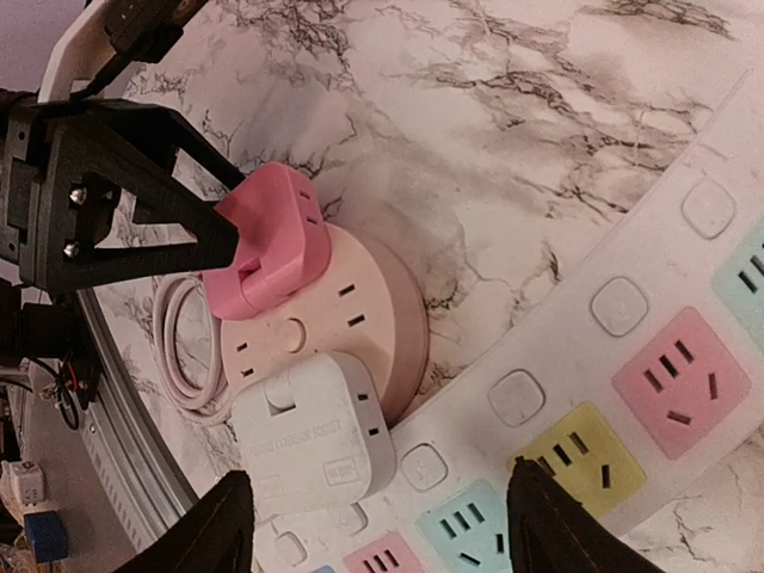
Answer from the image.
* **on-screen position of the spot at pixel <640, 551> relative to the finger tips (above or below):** below
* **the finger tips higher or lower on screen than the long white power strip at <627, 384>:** lower
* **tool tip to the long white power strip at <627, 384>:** 3.0 inches
